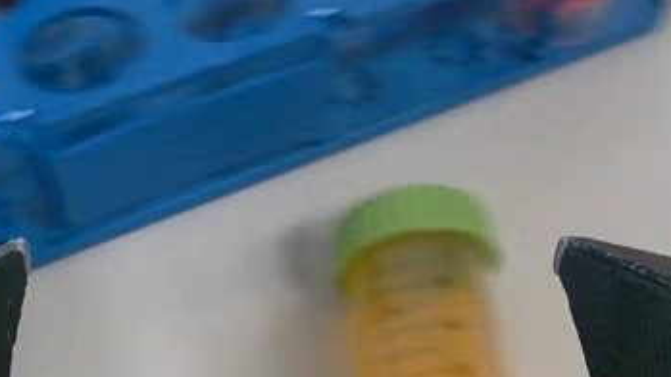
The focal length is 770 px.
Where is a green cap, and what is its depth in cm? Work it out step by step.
Pixel: (408, 210)
Opposite edges: (337, 238), (489, 219)
Apparent span = √((489 − 337)² + (238 − 219)²) = 153 px
Real span ≈ 3.1 cm
Distance = focal length × real span / apparent span = 770 × 3.1 / 153 = 15.6 cm
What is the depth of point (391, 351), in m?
0.144
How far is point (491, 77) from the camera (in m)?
0.215
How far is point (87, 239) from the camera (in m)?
0.191
